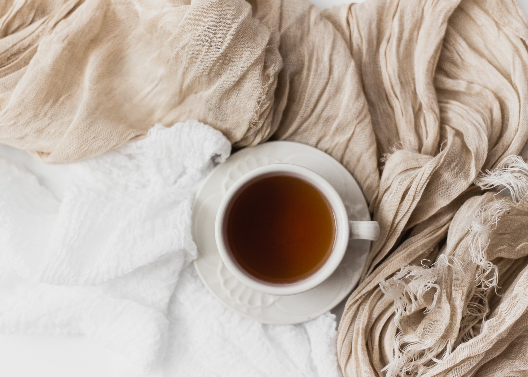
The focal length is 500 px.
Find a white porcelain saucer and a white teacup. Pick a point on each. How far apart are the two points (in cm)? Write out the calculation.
White porcelain saucer: pixel (252, 297), depth ≈ 39.2 cm
White teacup: pixel (338, 239), depth ≈ 36.0 cm
Offset in the image plane ≈ 7.9 cm
Depth offset = 39.2 - 36.0 = 3.2 cm
Total distance = √(offset in the image plane² + depth offset²) = √(7.9² + 3.2²) = 8.5 cm
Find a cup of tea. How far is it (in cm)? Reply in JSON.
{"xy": [284, 228], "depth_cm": 39.3}
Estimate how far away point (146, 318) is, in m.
0.386
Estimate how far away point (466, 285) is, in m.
0.371
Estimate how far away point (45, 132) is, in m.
0.384
